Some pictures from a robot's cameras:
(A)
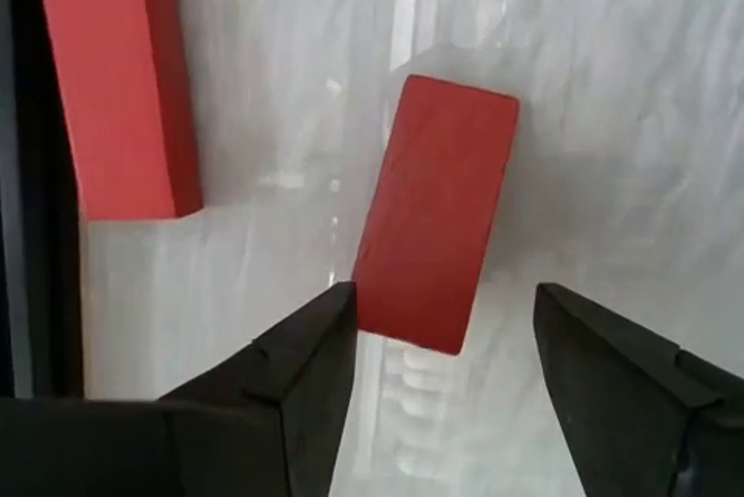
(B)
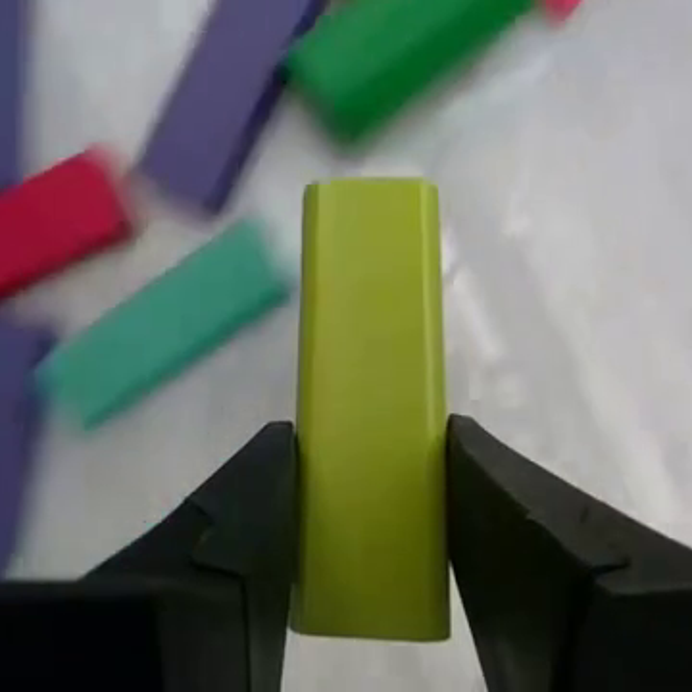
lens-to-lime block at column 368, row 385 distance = 9.8 centimetres.
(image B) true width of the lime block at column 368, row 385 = 2.3 centimetres.
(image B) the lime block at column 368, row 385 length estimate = 7.2 centimetres.
